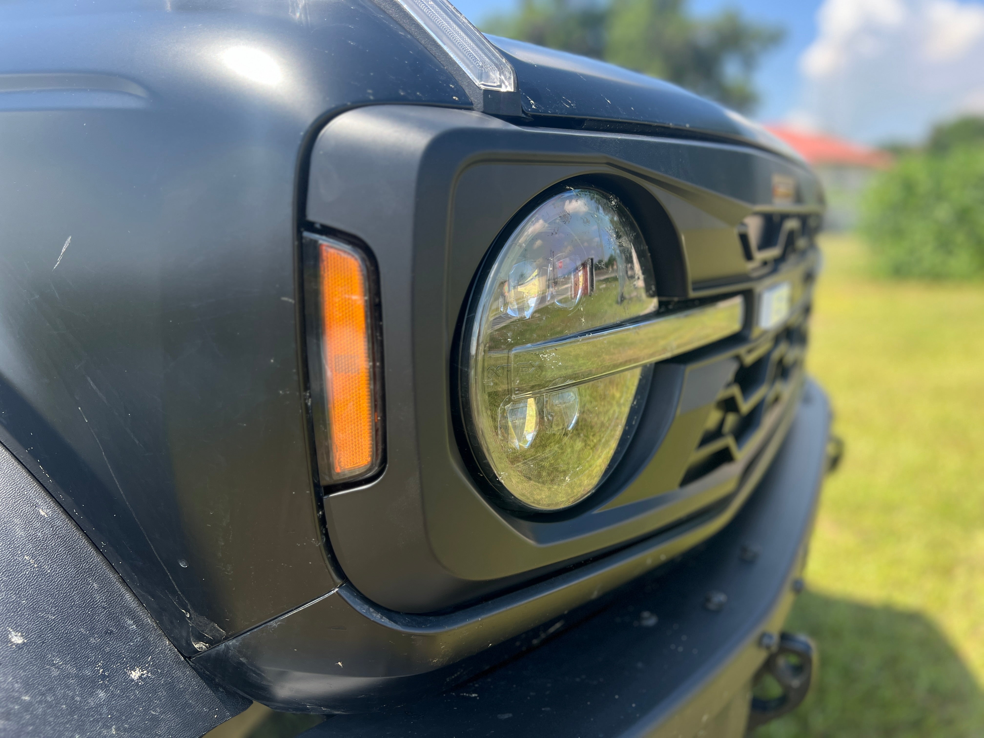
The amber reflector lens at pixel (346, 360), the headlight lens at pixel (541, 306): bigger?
the headlight lens
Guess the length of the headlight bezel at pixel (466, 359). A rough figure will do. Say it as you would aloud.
two hundred thirty-eight millimetres
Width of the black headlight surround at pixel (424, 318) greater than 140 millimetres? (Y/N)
Y
